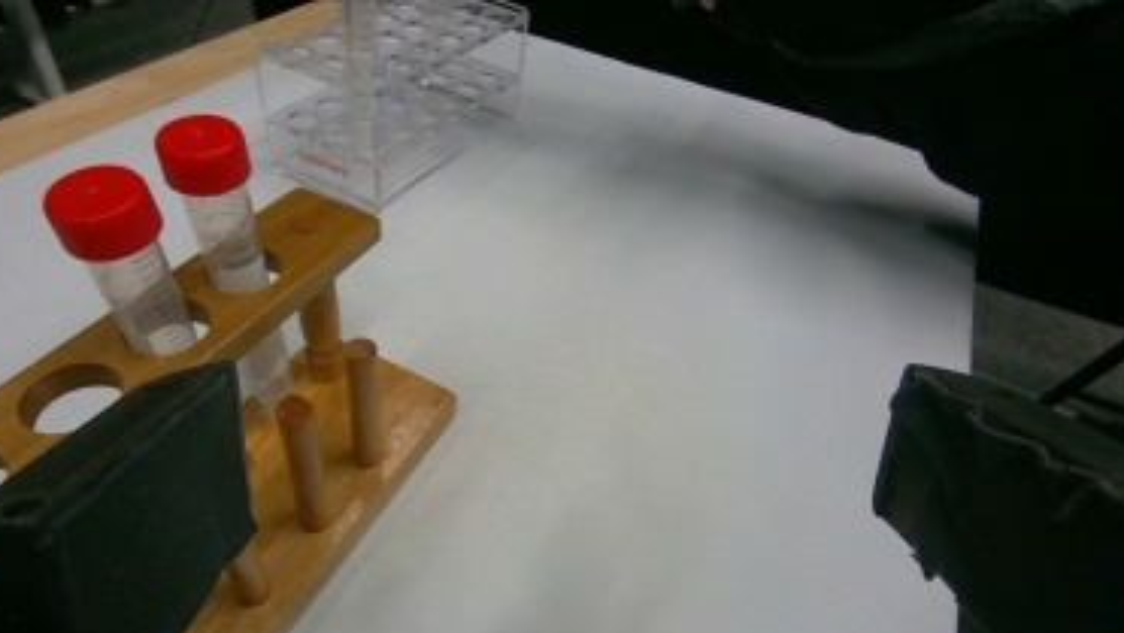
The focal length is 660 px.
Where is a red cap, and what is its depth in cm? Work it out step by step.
Location: (101, 204)
Opposite edges: (59, 235), (146, 191)
Size in pixels = √((146 - 59)² + (235 - 191)²) = 97 px
Physical size ≈ 1.9 cm
Distance = focal length × physical size / size in pixels = 660 × 1.9 / 97 = 12.9 cm
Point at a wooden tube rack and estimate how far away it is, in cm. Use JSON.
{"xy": [313, 231], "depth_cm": 21.2}
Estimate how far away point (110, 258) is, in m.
0.141
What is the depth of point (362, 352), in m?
0.197
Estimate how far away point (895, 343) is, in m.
0.330
